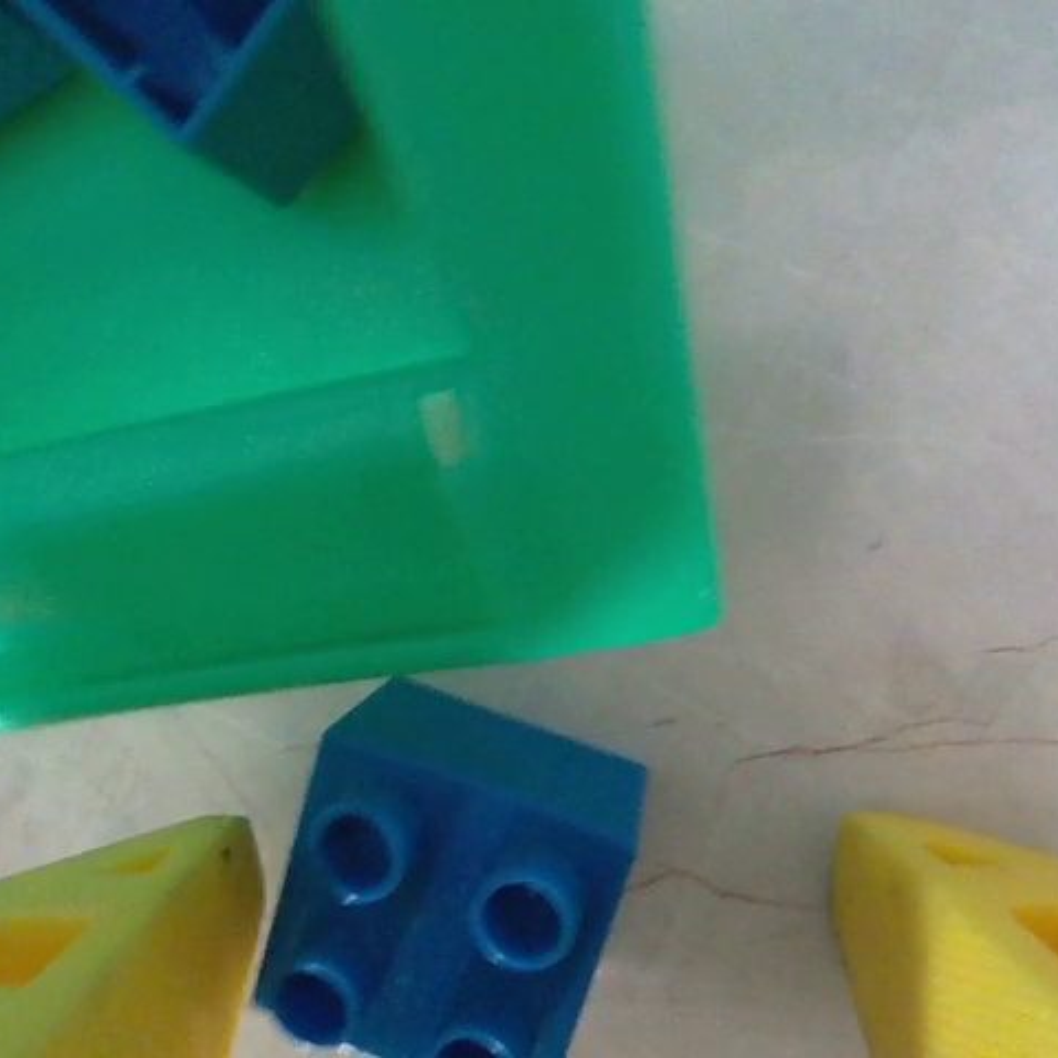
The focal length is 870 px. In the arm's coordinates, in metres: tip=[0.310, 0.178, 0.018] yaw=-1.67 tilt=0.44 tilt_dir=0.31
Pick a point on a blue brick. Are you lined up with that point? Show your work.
Blue brick: at (452, 893)
Going straight down, the gripper lands at: (543, 858)
Error right in the image: about -0.006 m
Error up in the image: about 0.001 m
Image right, in the arm's axes = (cos(yaw), sin(yaw)) = (cos(-1.67), sin(-1.67)) = (-0.099, -0.995)
Image up, in the arm's axes = (-sin(yaw), cos(yaw)) = (0.995, -0.099)
Move = error right * image right + error up * image up = -0.006 * (-0.099, -0.995) + 0.001 * (0.995, -0.099) = (0.002, 0.006) m
New position = tip + move = (0.310, 0.178) + (0.002, 0.006) = (0.312, 0.184) m
Distance to move = sqrt(0.002^2 + 0.006^2) = 0.006 m
Lined up (within 0.02 m)? 0.006 < 0.02, so yes
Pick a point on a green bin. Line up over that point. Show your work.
Green bin: at (254, 331)
Going straight down, the gripper lands at: (543, 858)
Error right in the image: about -0.032 m
Error up in the image: about 0.057 m
Image right, in the arm's axes = (cos(yaw), sin(yaw)) = (cos(-1.67), sin(-1.67)) = (-0.099, -0.995)
Image up, in the arm's axes = (-sin(yaw), cos(yaw)) = (0.995, -0.099)
Move = error right * image right + error up * image up = -0.032 * (-0.099, -0.995) + 0.057 * (0.995, -0.099) = (0.060, 0.026) m
New position = tip + move = (0.310, 0.178) + (0.060, 0.026) = (0.370, 0.204) m
Distance to move = sqrt(0.060^2 + 0.026^2) = 0.065 m
Already lined up (within 0.02 m)? 0.065 >= 0.02, so no
